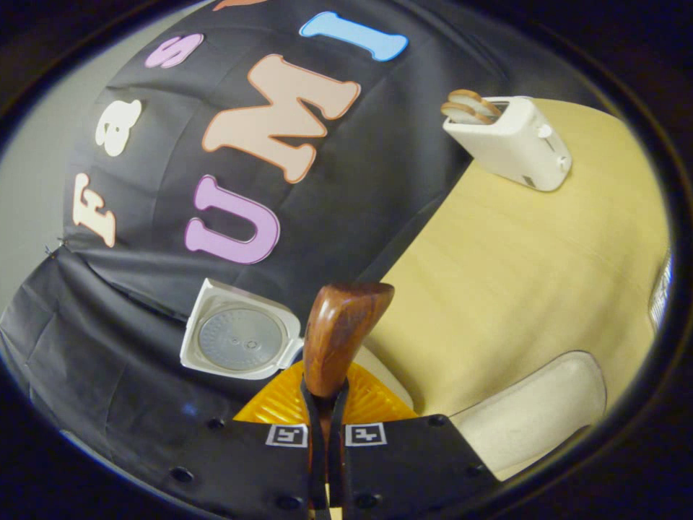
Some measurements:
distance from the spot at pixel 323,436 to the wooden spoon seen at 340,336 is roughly 48mm
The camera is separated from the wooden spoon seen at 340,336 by 86mm.
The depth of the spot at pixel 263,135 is 474mm.
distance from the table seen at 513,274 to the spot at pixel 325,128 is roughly 544mm
